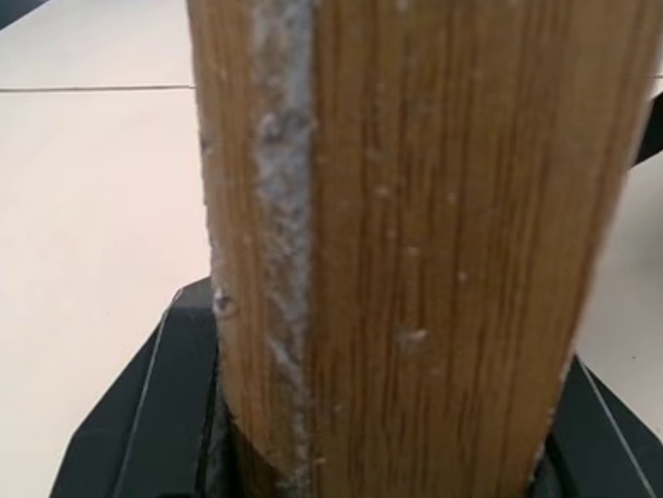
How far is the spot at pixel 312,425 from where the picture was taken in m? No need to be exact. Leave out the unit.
0.06
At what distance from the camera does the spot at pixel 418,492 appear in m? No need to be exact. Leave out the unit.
0.06
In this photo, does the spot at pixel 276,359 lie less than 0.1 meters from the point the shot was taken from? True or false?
true
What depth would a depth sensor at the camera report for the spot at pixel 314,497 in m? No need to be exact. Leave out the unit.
0.06
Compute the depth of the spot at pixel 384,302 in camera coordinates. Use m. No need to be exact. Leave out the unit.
0.05
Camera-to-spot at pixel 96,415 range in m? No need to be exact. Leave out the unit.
0.06
